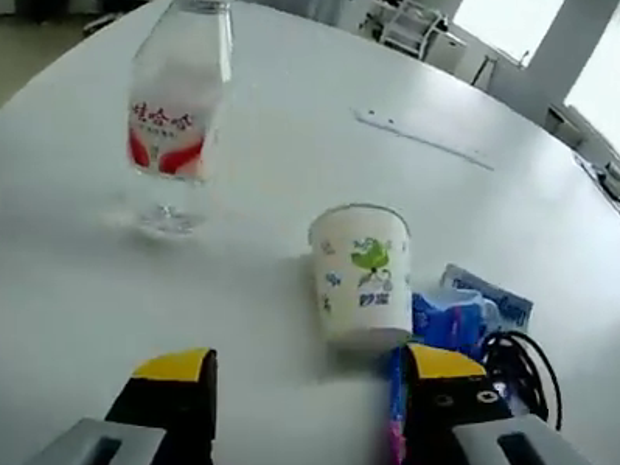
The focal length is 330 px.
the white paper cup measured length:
8.8 cm
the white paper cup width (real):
5.8 cm
